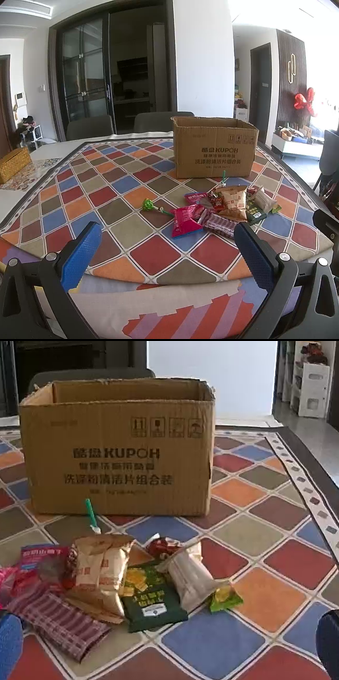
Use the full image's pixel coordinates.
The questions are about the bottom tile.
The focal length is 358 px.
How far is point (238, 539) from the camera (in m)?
0.413
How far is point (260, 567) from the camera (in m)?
0.368
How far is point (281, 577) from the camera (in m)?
0.353
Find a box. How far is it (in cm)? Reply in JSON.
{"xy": [118, 447], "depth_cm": 40.4}
